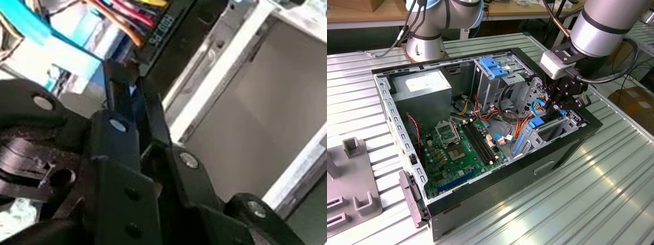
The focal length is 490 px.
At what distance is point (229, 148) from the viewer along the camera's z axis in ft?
0.943

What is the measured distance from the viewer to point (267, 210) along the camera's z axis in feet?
0.429

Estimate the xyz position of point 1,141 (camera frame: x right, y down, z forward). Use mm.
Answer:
(-34, 4, 100)

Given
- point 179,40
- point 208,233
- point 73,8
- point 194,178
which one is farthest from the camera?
point 73,8

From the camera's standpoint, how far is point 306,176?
18.1 centimetres

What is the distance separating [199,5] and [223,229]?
92 millimetres

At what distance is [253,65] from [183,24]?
152 millimetres

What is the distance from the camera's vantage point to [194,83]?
0.183m

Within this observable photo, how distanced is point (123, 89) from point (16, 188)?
0.051m

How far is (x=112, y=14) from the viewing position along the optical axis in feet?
0.538

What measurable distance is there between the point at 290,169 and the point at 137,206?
0.102 m

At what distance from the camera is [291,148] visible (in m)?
0.225

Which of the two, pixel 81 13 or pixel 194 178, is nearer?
pixel 194 178

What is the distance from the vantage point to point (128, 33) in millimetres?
165

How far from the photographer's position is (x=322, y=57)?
0.235 metres

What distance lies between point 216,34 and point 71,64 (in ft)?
0.173

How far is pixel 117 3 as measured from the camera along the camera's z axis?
0.530 feet

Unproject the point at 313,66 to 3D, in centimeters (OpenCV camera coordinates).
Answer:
(6.8, -2.6, 23.9)

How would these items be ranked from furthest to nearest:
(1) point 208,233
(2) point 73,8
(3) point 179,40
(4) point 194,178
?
(2) point 73,8, (3) point 179,40, (4) point 194,178, (1) point 208,233

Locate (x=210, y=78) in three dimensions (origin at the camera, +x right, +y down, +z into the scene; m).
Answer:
(0.016, -0.015, 0.179)

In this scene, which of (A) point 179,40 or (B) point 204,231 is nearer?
(B) point 204,231

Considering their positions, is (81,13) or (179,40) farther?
(81,13)
